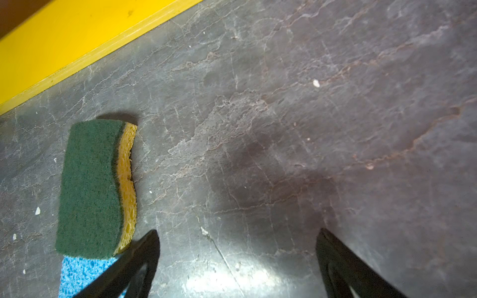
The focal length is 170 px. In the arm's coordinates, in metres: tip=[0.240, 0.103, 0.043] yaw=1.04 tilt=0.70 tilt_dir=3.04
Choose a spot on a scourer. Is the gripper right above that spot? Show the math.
Scourer: pixel (97, 214)
Going straight down, the gripper lands at: (248, 223)
Offset right in the picture ≈ -0.123 m
Offset up in the picture ≈ 0.003 m
Picture right, in the arm's axes = (cos(yaw), sin(yaw)) = (cos(1.04), sin(1.04)) = (0.506, 0.862)
Picture up, in the arm's axes = (-sin(yaw), cos(yaw)) = (-0.862, 0.506)
Move = offset right · picture right + offset up · picture up = -0.123 · (0.506, 0.862) + 0.003 · (-0.862, 0.506) = (-0.065, -0.105) m
Goal = tip + move = (0.240, 0.103) + (-0.065, -0.105) = (0.175, -0.002) m
Distance to move = √((-0.065)² + (-0.105)²) = 0.123 m
Lined up (within 0.02 m)? 0.123 ≥ 0.02, so no
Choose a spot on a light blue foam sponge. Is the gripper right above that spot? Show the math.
Light blue foam sponge: pixel (82, 270)
Going straight down, the gripper lands at: (248, 223)
Offset right in the picture ≈ -0.145 m
Offset up in the picture ≈ -0.043 m
Picture right, in the arm's axes = (cos(yaw), sin(yaw)) = (cos(1.04), sin(1.04)) = (0.506, 0.862)
Picture up, in the arm's axes = (-sin(yaw), cos(yaw)) = (-0.862, 0.506)
Move = offset right · picture right + offset up · picture up = -0.145 · (0.506, 0.862) + (-0.043) · (-0.862, 0.506) = (-0.036, -0.147) m
Goal = tip + move = (0.240, 0.103) + (-0.036, -0.147) = (0.204, -0.044) m
Distance to move = √((-0.036)² + (-0.147)²) = 0.151 m
Lined up (within 0.02 m)? 0.151 ≥ 0.02, so no
